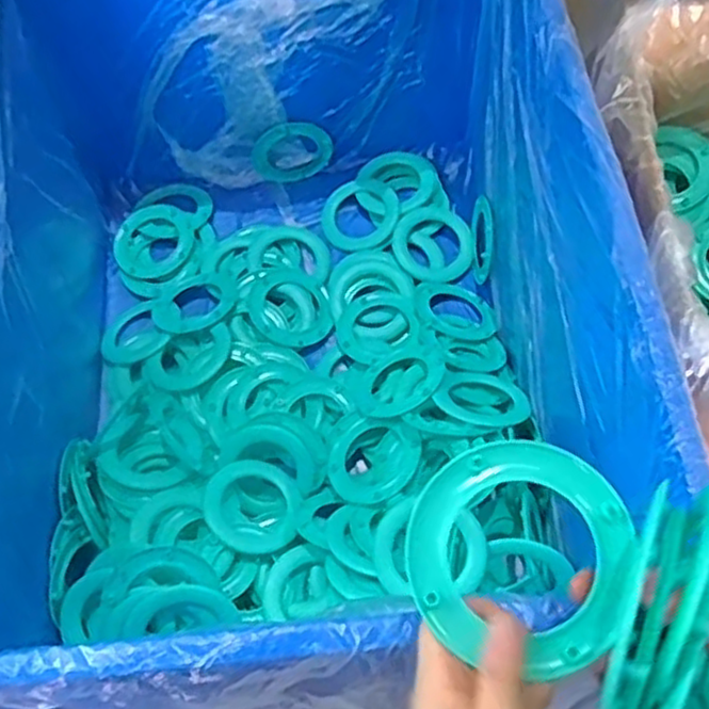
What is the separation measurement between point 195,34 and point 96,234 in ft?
0.930

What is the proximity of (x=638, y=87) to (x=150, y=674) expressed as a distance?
0.621m

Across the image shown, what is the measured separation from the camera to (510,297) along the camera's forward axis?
0.862 meters

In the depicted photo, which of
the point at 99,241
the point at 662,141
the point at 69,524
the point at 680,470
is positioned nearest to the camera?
the point at 680,470

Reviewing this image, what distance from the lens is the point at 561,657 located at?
332 mm

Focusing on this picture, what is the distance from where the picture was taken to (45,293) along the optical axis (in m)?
0.773

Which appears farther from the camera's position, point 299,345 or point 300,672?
point 299,345

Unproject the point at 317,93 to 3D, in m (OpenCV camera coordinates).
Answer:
(-0.046, -0.324, 0.937)

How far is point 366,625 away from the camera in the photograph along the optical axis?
431mm

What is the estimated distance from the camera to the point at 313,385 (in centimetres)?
86.8

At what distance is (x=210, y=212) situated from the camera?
1013 millimetres

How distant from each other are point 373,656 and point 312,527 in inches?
13.34

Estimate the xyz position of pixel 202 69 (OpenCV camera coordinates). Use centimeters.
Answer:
(-18.0, -33.5, 89.3)

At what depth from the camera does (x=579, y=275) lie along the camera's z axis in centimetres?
62.1

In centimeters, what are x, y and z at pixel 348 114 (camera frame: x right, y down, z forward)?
(-0.8, -30.7, 96.9)

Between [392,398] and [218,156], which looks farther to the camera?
[218,156]

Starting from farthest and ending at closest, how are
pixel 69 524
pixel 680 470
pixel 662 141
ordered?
1. pixel 662 141
2. pixel 69 524
3. pixel 680 470

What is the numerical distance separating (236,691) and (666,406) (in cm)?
32.2

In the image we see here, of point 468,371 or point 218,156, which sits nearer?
point 468,371

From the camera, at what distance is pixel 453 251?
3.175 ft

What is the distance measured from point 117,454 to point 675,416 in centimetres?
56.0

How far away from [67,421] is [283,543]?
26.6 centimetres

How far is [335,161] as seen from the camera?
103.4cm
